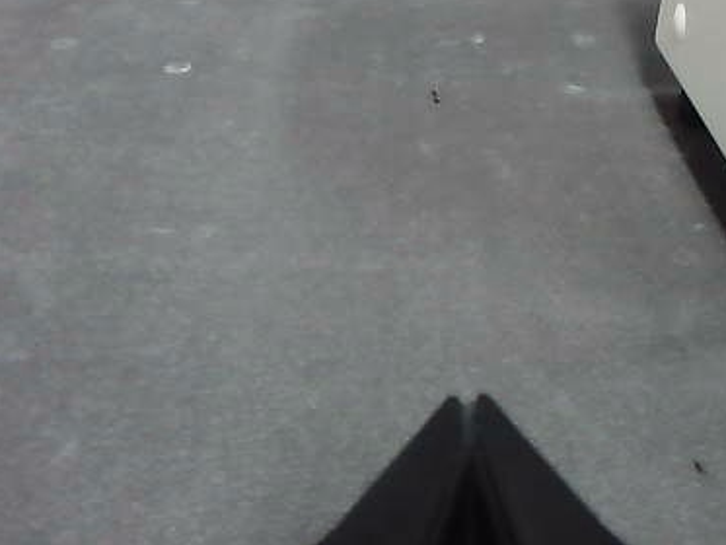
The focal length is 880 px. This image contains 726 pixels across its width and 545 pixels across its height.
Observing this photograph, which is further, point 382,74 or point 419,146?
point 382,74

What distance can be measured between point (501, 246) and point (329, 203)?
78mm

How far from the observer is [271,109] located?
1.494 ft

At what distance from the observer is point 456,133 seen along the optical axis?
43.1 centimetres

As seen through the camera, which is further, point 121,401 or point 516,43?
point 516,43

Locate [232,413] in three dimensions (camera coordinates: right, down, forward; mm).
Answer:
(-40, 44, 290)

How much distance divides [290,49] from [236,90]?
59 millimetres

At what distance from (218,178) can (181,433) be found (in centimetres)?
14.9

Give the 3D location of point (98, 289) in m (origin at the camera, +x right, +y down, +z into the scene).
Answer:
(-0.097, 0.005, 0.343)

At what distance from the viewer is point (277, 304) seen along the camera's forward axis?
0.33 metres

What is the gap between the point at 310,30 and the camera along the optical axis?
53.8 cm

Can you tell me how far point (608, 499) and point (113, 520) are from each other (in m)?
0.14

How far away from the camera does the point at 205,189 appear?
0.40m

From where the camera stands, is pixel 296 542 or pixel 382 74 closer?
pixel 296 542

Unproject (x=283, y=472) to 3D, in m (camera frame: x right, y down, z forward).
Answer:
(-0.023, 0.058, 0.270)

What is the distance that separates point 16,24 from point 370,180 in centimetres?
27.7

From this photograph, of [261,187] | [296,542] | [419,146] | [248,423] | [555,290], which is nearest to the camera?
[296,542]

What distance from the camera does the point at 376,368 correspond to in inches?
11.89

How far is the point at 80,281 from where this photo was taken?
0.35 meters

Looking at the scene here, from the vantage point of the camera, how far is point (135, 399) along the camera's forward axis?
11.68 inches

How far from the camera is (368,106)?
1.495 ft

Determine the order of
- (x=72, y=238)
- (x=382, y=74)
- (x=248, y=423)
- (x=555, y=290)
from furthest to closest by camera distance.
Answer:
(x=382, y=74), (x=72, y=238), (x=555, y=290), (x=248, y=423)

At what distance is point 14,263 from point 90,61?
18.7 centimetres
